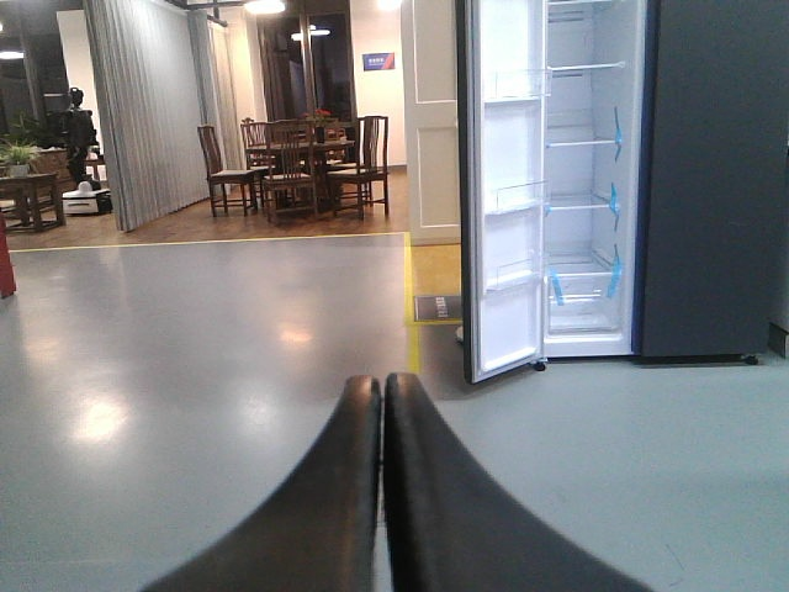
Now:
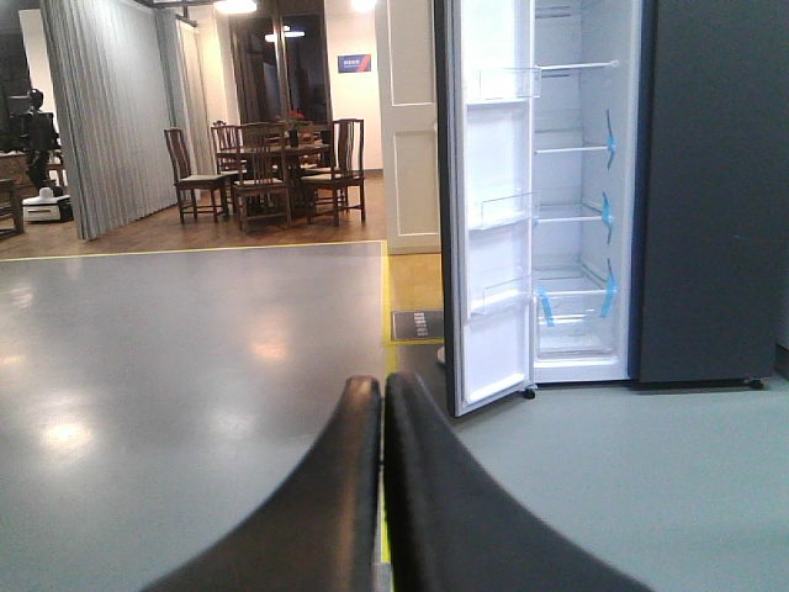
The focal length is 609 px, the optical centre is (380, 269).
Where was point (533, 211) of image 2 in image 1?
[544, 198]
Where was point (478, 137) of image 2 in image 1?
[495, 132]
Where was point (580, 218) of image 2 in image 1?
[589, 207]
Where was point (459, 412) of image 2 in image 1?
[475, 379]
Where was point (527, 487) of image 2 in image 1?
[534, 442]
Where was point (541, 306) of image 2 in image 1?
[552, 286]
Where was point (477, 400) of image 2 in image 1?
[492, 369]
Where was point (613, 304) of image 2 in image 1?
[618, 285]
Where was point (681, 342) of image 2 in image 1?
[681, 320]
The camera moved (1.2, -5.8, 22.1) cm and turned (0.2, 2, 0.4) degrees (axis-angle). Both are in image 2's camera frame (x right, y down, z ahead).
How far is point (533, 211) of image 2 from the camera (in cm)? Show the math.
In image 1: (544, 198)
Lens distortion: small
With the camera's turn undone = (544, 198) rotated by (-0.2, -2, -0.4) degrees = (521, 200)
Shift in x = 521 - 533 = -12 px
Pixels from centre = 521 - 380 = 141 px
Depth = (focal length · move right - pixels from centre · move ahead) / shift = (609 · 1.2 - 141 · 22.1) / (-12) = (730.8 - 3116.1) / (-12) = -2385.3 / (-12) = 198.8 cm
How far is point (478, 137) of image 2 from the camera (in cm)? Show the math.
In image 1: (495, 132)
Lens distortion: small
With the camera's turn undone = (495, 132) rotated by (-0.2, -2, -0.4) degrees = (472, 134)
Shift in x = 472 - 478 = -6 px, too small to triangulate
Depth ≈ 180.8 cm
